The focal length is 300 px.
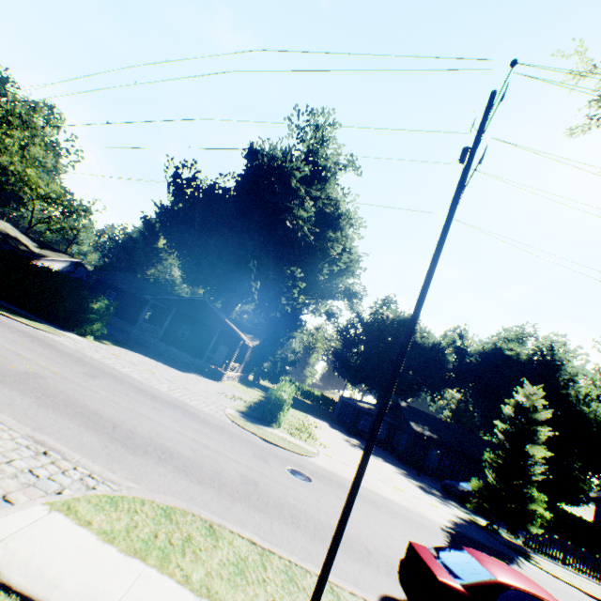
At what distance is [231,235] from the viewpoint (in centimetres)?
3222

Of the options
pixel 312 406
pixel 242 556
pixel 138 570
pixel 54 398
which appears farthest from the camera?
pixel 312 406

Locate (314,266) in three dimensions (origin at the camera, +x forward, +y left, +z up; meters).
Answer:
(42.41, -1.92, 4.84)

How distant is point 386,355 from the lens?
54938mm

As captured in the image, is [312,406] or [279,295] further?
[312,406]

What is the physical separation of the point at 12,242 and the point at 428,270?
44726mm

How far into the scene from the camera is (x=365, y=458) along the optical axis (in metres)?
5.57

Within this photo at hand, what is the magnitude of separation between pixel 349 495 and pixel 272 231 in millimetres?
30410

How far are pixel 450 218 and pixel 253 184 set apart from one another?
27464mm

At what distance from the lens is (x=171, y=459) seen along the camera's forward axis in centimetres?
842

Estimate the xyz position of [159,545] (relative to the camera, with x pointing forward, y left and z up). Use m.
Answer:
(5.01, 2.36, -4.08)

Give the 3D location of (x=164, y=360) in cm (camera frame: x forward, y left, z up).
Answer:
(2677, 1209, -531)

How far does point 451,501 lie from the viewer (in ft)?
69.0

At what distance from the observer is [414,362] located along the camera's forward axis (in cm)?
5553

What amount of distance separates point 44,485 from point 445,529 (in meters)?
15.7

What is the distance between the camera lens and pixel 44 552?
4.00m

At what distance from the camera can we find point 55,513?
15.4 feet

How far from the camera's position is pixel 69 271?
41.8 m

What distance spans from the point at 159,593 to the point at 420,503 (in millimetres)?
16151

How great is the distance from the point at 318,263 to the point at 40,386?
33600 millimetres

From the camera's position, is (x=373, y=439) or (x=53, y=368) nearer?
(x=373, y=439)

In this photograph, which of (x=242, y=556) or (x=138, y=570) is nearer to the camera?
(x=138, y=570)

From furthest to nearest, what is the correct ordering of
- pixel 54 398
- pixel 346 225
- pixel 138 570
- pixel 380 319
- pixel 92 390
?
pixel 380 319 > pixel 346 225 > pixel 92 390 > pixel 54 398 > pixel 138 570
